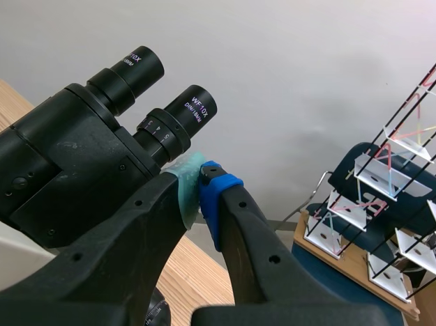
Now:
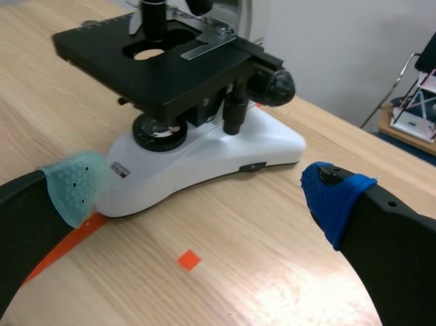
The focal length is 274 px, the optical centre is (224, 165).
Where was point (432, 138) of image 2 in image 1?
[338, 255]
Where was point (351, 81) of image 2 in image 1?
[276, 179]
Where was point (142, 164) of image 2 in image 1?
out of view
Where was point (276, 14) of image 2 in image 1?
hidden
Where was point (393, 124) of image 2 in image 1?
[306, 236]
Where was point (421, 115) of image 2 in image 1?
[331, 227]
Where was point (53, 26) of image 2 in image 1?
out of view
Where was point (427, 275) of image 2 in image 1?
on the gripper
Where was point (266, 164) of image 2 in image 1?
out of view
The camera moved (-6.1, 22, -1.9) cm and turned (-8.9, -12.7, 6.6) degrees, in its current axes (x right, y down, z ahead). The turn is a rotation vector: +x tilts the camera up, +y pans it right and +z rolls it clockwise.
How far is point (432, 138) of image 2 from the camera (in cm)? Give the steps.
Same point in image 1: (338, 255)
Lens distortion: small
Corrected for the turn = (338, 255) rotated by (8.9, 12.7, -6.6) degrees = (420, 200)
Parallax in y = 200 - 138 = 62 px
Pixels from centre = 200 - 165 = 35 px
Depth = (focal length × move down - pixels from centre × move ahead) / parallax = (274 × 22 - 35 × (-1.9)) / 62 = (6028 - (-66.5)) / 62 = 6094.5 / 62 = 98.3 cm
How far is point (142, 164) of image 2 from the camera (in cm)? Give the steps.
Same point in image 1: out of view, so can't triangulate
Depth ≈ 30.7 cm
